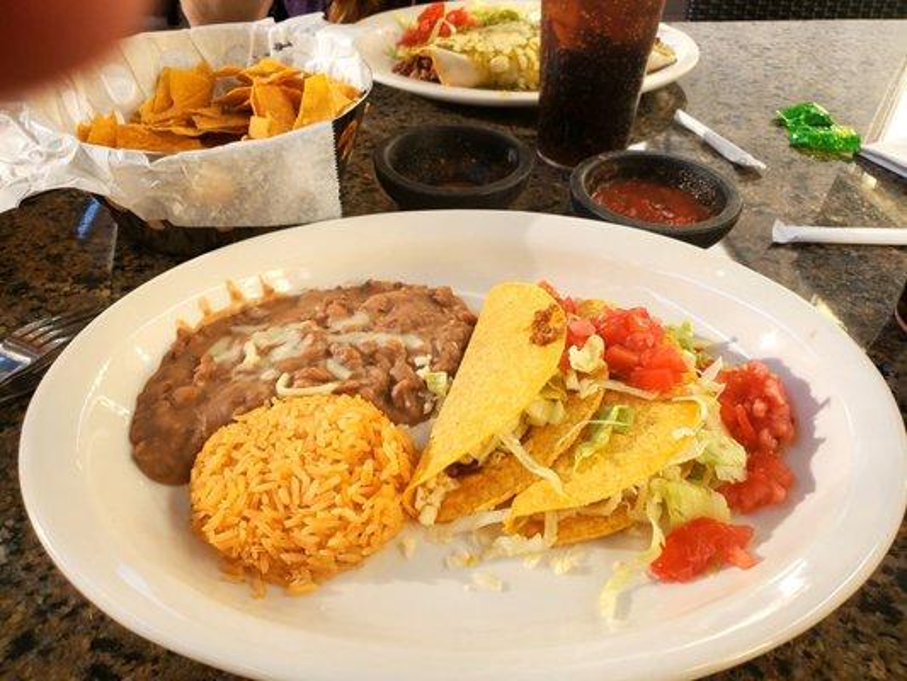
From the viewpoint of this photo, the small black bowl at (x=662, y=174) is 0.766 m away.
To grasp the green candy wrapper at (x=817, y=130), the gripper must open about 0.033 m.
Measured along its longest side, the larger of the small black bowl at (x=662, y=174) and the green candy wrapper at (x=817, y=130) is the small black bowl.
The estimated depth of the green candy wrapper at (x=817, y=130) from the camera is 0.924 m.
